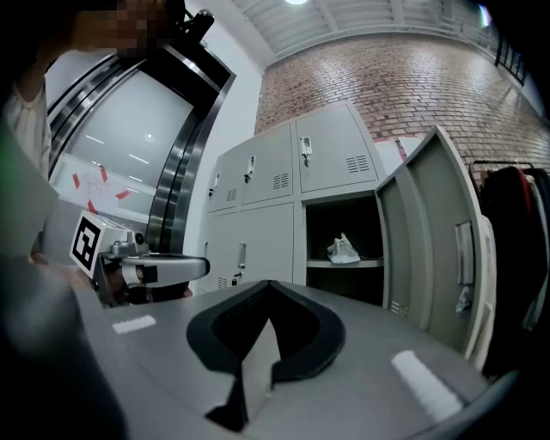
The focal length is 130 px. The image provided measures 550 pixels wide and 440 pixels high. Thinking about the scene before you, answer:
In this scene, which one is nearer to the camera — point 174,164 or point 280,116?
point 174,164

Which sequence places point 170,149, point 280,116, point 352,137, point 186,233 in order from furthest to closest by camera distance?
point 280,116, point 170,149, point 186,233, point 352,137

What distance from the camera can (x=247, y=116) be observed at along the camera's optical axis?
4.125 feet

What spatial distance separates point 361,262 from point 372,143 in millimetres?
414

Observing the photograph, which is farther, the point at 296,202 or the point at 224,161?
the point at 224,161

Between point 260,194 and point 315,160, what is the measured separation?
26.4cm

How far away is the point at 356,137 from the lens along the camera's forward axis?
1.299 feet

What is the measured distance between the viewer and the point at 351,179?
0.38 m

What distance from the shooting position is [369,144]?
1.205ft

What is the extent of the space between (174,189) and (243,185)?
19.59 inches

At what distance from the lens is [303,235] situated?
42.8 cm

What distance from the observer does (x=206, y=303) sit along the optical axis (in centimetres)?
5.8

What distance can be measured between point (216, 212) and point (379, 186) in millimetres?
736

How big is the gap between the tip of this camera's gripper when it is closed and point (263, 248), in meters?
0.38

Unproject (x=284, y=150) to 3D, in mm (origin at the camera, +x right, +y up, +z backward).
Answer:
(40, 302, -550)

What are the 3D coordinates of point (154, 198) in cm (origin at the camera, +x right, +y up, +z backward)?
(-76.9, 12.4, -64.6)

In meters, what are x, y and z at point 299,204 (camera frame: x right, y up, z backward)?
(0.086, 0.047, -0.453)

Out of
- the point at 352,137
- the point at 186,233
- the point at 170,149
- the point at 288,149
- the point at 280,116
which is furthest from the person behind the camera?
the point at 280,116

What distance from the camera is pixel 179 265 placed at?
12.5 centimetres

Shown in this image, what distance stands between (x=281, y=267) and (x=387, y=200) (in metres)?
0.39

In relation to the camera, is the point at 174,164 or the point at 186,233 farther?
the point at 174,164

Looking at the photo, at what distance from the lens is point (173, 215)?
62.9cm

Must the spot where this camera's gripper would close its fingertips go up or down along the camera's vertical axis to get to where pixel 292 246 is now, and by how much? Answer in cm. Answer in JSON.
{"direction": "down", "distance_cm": 4.4}

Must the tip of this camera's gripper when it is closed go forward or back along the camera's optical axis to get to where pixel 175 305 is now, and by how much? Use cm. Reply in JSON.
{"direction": "back", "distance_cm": 5.8}

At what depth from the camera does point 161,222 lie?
26.61 inches

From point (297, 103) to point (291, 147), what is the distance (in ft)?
3.78

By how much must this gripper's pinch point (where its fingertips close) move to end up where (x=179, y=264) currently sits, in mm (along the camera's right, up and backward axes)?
(-103, -1, -19)
